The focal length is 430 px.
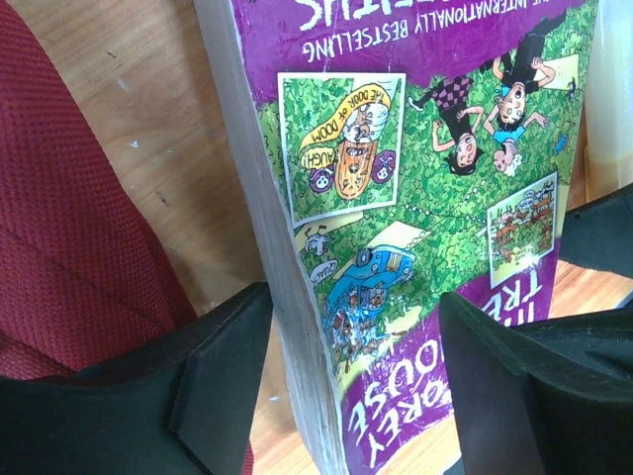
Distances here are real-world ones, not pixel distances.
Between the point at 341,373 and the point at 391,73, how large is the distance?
0.09m

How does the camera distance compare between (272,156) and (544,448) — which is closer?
(544,448)

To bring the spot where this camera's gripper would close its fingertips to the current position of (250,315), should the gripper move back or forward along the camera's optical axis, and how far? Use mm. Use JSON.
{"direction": "back", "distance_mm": 25}

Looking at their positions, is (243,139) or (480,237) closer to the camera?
(243,139)

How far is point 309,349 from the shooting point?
0.436ft

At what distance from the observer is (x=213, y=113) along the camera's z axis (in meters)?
0.13

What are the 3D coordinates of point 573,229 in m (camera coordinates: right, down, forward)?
(0.119, -0.004, 0.186)

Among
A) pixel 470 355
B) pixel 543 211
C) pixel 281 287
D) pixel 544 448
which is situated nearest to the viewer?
pixel 544 448

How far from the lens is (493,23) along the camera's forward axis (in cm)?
12.2

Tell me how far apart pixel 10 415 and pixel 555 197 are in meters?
0.18

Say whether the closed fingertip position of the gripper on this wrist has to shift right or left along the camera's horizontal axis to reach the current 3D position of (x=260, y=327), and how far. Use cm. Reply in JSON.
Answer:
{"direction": "left", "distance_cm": 3.1}

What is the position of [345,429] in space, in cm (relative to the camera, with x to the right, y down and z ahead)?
(1.0, 6.7, 14.6)

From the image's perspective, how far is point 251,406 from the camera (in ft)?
0.41

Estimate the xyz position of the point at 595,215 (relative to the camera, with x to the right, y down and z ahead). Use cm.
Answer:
(12.4, -1.0, 17.8)

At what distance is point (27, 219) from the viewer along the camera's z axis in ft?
0.25

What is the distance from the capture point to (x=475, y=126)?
0.13 meters

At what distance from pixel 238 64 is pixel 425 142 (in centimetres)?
5.9

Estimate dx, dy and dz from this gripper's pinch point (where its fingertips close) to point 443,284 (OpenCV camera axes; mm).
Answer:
(33, -3, 3)

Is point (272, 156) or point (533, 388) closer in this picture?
point (533, 388)

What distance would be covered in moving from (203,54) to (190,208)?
45 millimetres

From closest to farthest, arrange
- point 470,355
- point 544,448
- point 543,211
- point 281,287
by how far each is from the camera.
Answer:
point 544,448 < point 470,355 < point 281,287 < point 543,211

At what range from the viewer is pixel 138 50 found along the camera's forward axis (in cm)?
11.6

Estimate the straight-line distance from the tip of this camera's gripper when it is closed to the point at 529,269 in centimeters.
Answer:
8.0

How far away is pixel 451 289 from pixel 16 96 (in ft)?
0.44

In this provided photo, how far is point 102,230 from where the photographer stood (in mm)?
82

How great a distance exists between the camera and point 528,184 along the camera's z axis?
0.15 metres
